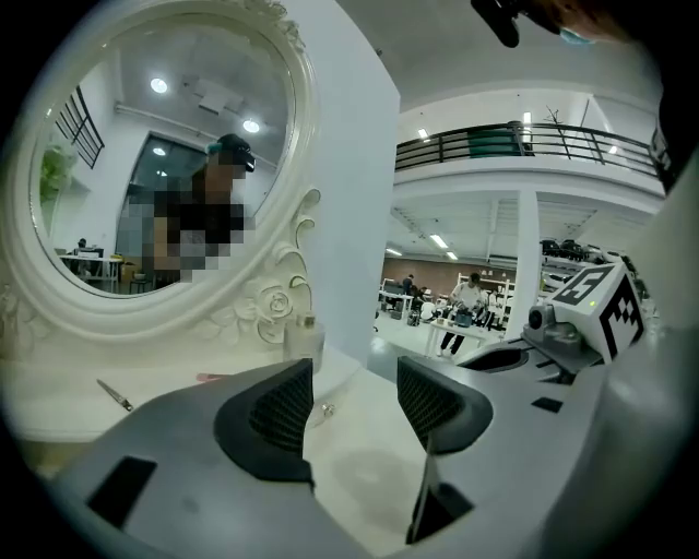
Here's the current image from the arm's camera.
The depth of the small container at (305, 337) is 23 cm.
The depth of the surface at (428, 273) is 509 cm.
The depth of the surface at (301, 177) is 26 cm.
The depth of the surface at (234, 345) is 23 cm.
